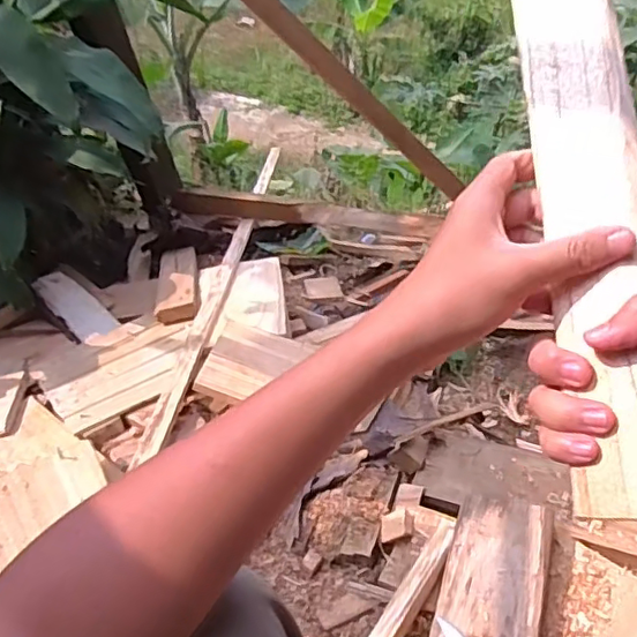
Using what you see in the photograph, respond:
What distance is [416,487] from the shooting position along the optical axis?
0.945 metres

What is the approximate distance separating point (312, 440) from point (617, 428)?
0.157m

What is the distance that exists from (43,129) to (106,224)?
30.6 cm

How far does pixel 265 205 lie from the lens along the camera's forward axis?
162.6cm

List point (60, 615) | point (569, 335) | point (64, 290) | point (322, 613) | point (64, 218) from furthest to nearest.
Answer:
point (64, 218)
point (64, 290)
point (322, 613)
point (569, 335)
point (60, 615)

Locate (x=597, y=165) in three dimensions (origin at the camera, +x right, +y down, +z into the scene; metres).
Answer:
(0.153, -0.084, 0.356)

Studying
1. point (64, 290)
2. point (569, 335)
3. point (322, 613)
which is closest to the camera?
point (569, 335)

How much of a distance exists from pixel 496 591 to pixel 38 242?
51.83 inches

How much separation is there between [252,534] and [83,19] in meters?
1.321

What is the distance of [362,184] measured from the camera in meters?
2.309

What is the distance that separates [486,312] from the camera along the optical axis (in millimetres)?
339

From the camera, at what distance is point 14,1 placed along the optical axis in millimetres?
1314

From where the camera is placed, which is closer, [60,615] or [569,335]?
[60,615]

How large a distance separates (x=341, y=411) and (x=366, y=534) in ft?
1.946

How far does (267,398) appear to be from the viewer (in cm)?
34.5

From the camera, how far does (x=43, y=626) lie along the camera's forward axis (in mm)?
298

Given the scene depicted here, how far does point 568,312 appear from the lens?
0.353 m

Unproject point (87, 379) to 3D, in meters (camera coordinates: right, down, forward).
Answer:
(-0.415, 0.110, 1.198)

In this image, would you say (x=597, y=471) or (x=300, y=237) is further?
(x=300, y=237)

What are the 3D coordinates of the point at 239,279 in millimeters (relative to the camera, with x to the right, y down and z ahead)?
(-164, -80, 1389)

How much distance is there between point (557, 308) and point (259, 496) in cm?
19.2

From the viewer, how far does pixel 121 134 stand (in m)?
1.448

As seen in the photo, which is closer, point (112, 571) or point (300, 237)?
point (112, 571)
